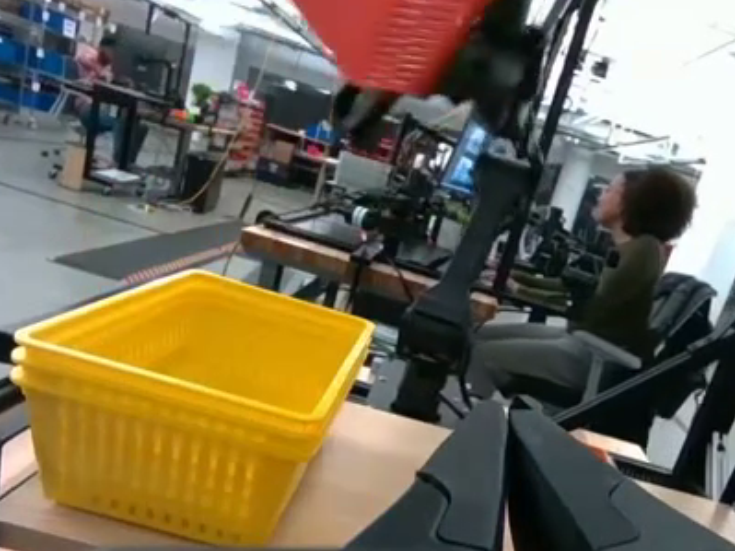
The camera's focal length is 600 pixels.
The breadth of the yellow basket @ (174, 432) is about 11 centimeters.
